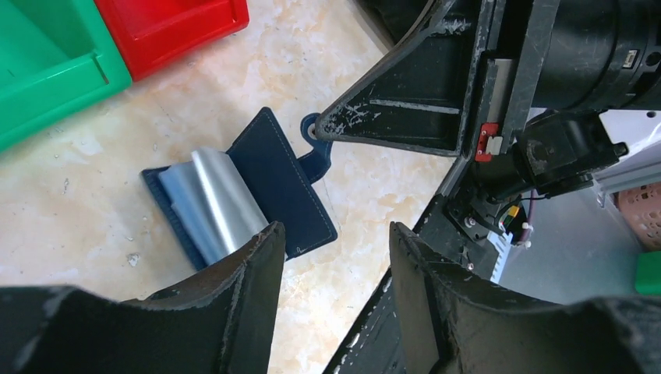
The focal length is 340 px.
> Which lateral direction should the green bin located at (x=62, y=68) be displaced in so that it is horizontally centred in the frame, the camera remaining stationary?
Right.
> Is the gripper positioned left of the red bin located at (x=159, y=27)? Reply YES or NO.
NO.
